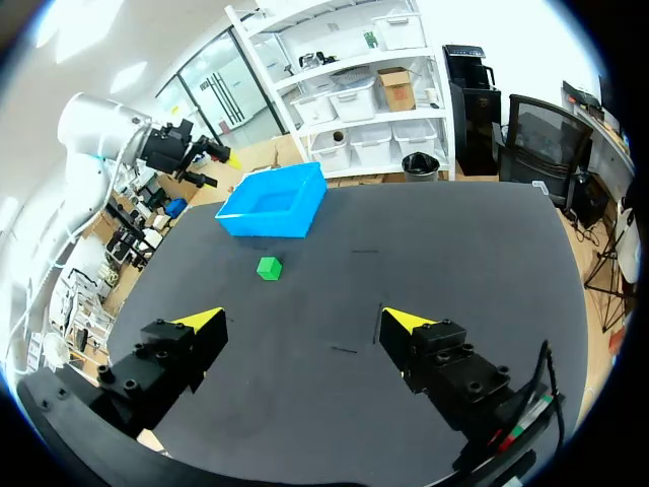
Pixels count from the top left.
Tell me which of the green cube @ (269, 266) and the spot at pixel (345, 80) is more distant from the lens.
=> the spot at pixel (345, 80)
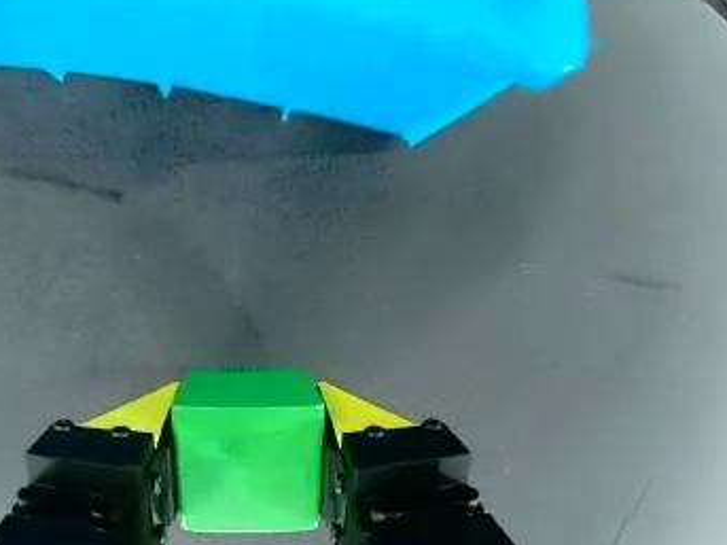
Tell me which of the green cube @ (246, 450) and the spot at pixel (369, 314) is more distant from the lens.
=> the spot at pixel (369, 314)
